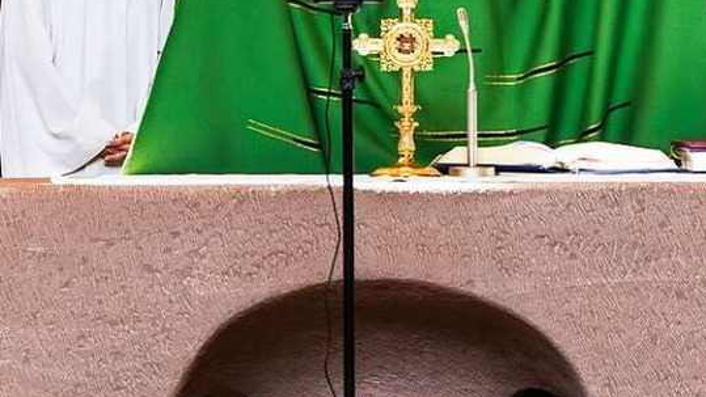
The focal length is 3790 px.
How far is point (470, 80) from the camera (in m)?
8.796
